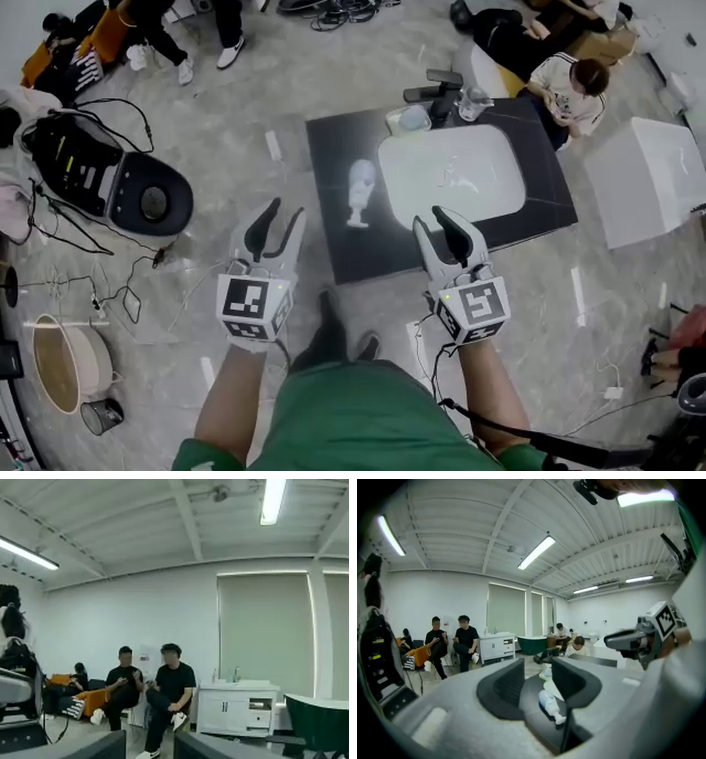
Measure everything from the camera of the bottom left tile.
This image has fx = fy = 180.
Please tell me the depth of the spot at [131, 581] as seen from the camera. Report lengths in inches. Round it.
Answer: approximately 130 in
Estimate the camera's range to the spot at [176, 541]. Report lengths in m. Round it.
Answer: approximately 2.67 m
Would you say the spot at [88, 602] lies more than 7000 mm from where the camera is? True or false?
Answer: false
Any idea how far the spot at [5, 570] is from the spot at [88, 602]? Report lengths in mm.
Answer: approximately 1957 mm
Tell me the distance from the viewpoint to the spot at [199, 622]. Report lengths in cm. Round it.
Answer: approximately 291 cm
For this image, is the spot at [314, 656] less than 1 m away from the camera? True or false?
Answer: false
